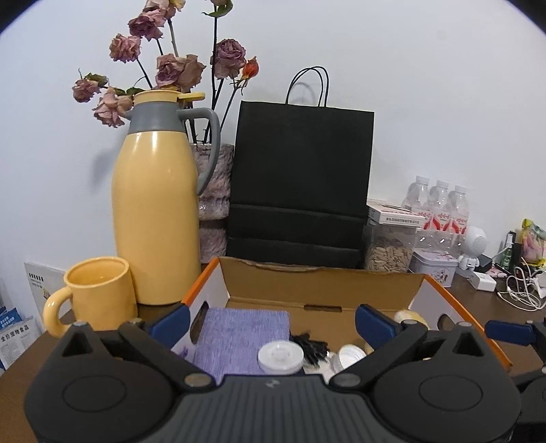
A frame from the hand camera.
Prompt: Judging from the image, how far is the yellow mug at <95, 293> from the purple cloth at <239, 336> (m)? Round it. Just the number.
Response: 0.17

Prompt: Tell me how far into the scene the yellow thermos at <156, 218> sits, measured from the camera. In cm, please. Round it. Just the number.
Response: 31

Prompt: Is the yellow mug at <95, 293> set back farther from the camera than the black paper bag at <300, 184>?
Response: no

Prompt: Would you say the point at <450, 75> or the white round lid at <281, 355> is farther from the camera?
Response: point at <450, 75>

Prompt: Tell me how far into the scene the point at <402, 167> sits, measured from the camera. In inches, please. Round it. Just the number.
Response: 21

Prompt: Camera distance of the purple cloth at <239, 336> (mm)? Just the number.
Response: 248

